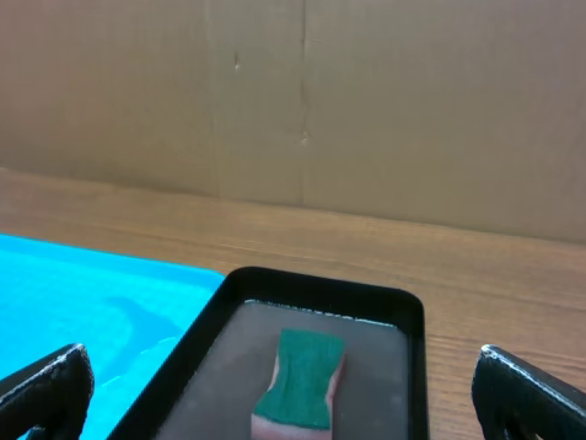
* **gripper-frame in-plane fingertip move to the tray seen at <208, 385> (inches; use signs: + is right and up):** (-2.3, -7.1)
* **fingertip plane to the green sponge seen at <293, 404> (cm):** 12.0
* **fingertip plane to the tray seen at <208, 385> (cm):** 16.2
